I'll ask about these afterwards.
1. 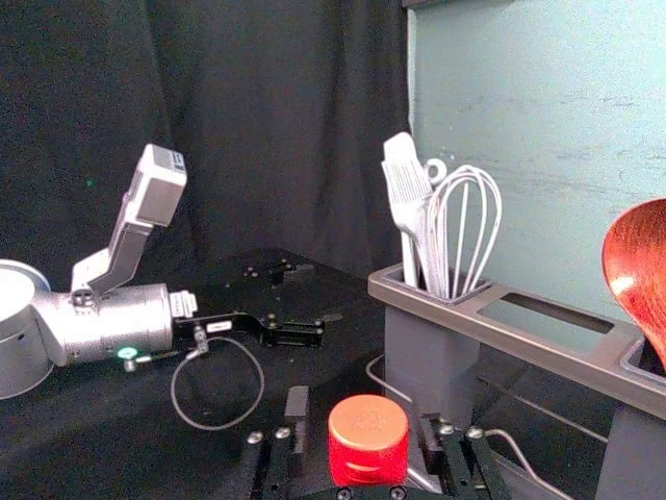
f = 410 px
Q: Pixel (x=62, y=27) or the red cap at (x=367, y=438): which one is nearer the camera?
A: red cap at (x=367, y=438)
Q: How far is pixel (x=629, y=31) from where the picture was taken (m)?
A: 0.586
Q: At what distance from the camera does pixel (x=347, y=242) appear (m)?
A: 0.947
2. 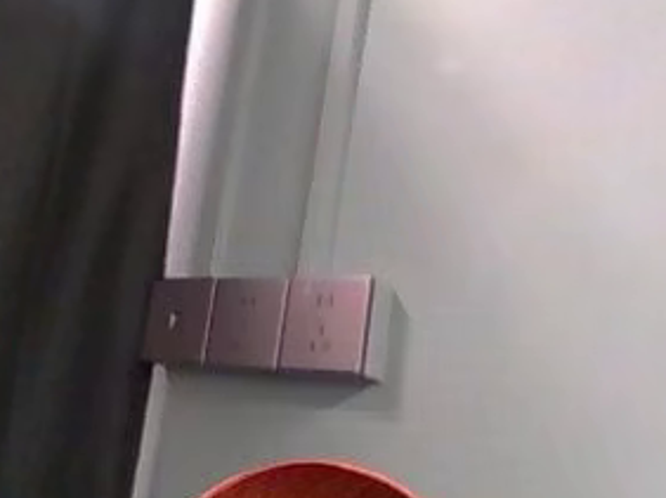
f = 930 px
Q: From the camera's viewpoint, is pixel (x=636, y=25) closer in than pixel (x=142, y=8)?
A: yes
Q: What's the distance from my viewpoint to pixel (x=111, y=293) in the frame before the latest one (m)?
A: 0.327
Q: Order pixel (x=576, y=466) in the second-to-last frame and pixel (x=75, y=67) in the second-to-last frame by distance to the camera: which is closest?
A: pixel (x=576, y=466) in the second-to-last frame
